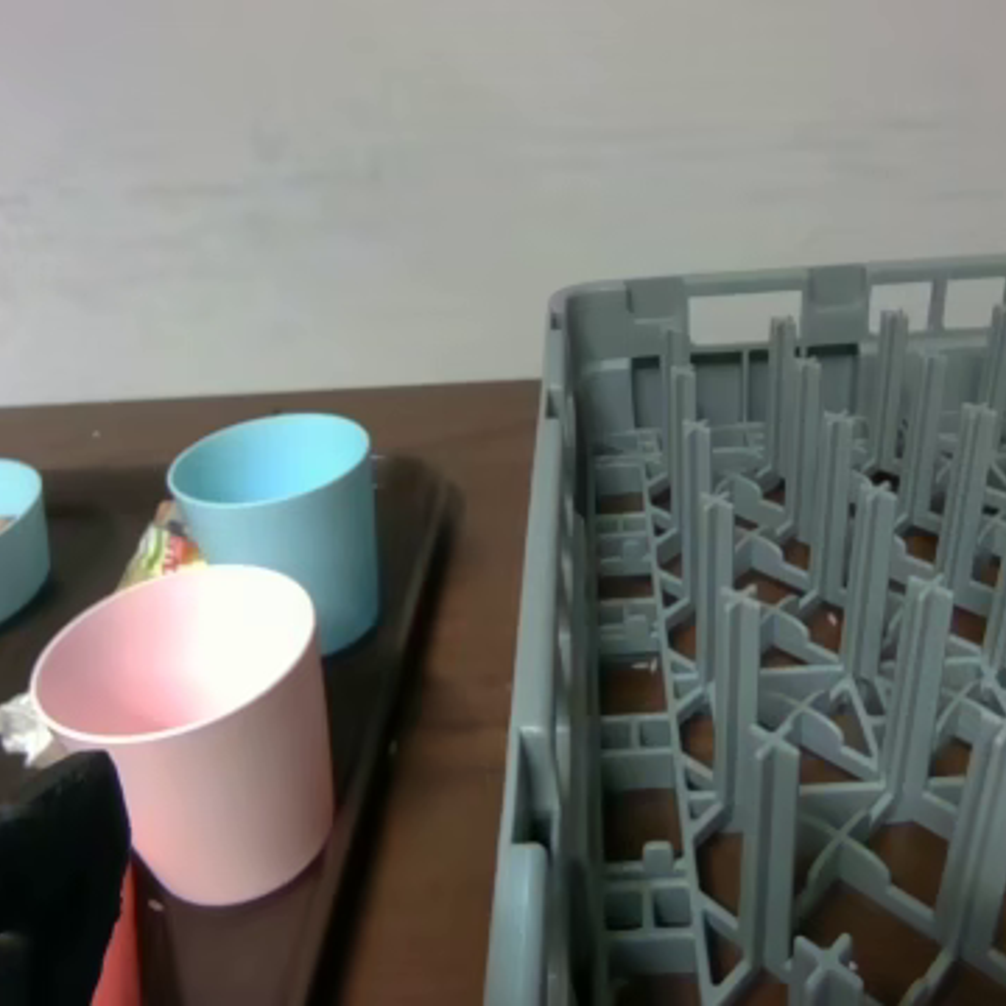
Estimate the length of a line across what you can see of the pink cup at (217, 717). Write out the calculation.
True size: about 10.1 cm
Edges: (129, 591), (315, 857)
Apparent size = sqrt((315 - 129)^2 + (857 - 591)^2) = 325 px
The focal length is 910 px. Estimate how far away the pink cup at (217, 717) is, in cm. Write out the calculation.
Depth = focal length * true size / apparent size = 910 * 10.1 / 325 = 28.3 cm
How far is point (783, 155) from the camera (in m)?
0.547
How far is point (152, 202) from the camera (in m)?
0.577
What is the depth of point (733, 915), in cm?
26.2
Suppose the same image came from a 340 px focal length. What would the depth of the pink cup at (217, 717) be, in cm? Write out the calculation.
Depth = focal length * true size / apparent size = 340 * 10.1 / 325 = 10.6 cm
